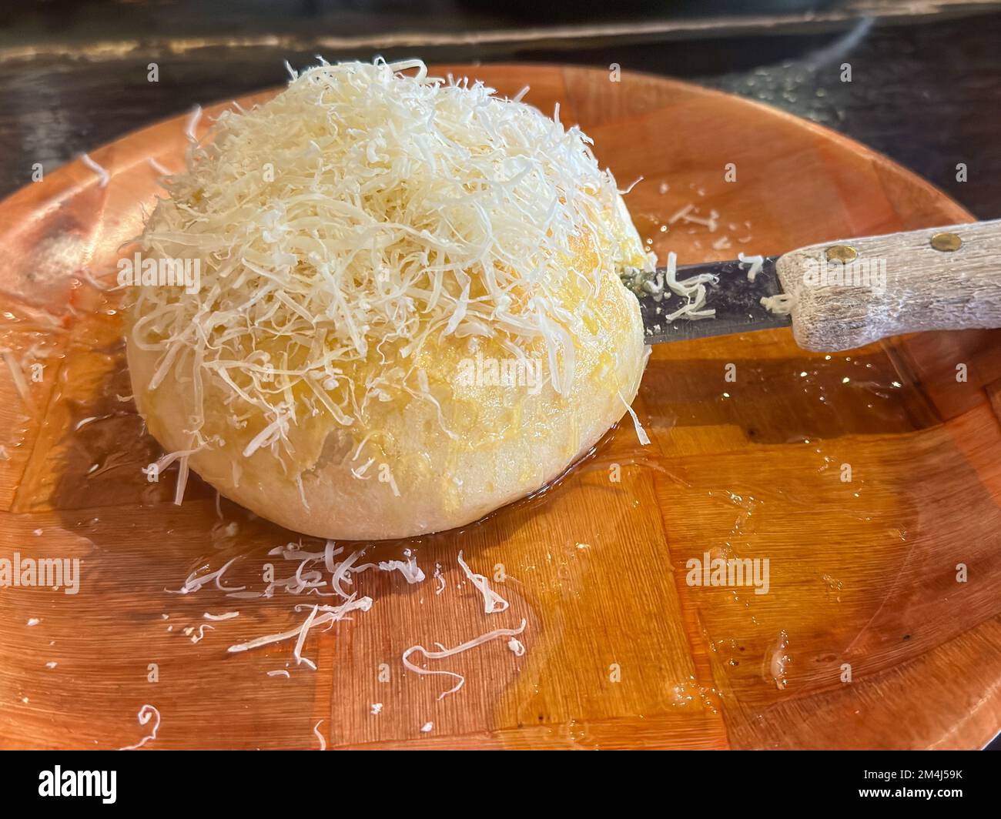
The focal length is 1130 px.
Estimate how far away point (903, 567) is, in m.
0.23
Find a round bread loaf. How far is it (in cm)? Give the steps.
Pixel: (383, 306)
Opposite edges: (131, 359), (644, 255)
Size in the image = sqrt((644 - 131)**2 + (359 - 255)**2) = 523 px
True size ~ 9.9 cm
Depth = focal length * true size / size in the image = 1130 * 9.9 / 523 = 21.4 cm
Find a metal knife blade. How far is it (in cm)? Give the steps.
Pixel: (719, 299)
Opposite edges: (643, 320), (781, 289)
Size in the image = sqrt((781 - 643)**2 + (320 - 289)**2) = 141 px
True size ~ 3.1 cm
Depth = focal length * true size / size in the image = 1130 * 3.1 / 141 = 24.8 cm
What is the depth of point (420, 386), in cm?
20.8
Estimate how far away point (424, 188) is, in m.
0.21
